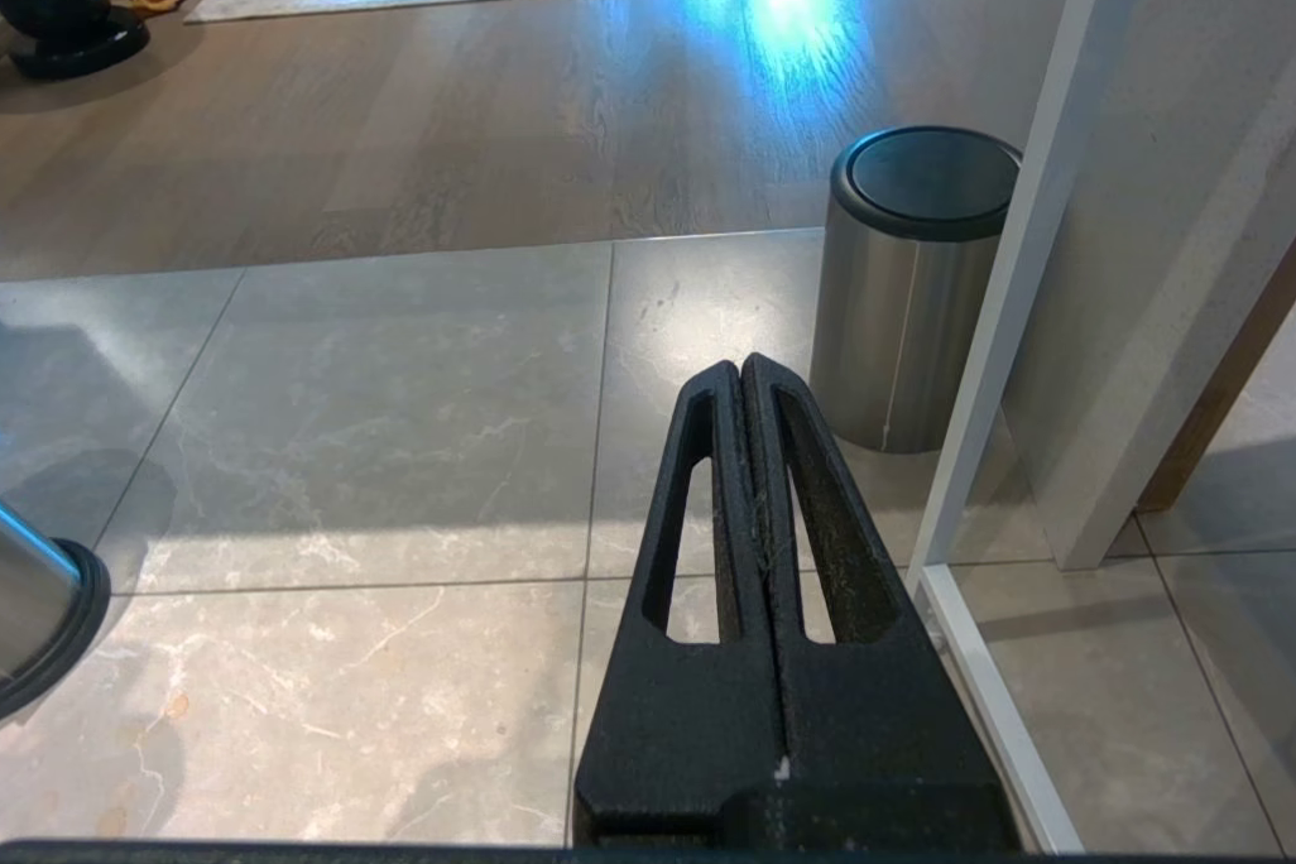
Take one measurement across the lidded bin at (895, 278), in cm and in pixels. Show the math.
True size ≈ 35.8 cm
Edges: (850, 443), (937, 126)
Apparent size = √((937 - 850)² + (443 - 126)²) = 329 px
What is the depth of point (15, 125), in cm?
162.1
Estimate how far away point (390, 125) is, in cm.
151.5
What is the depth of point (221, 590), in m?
0.89
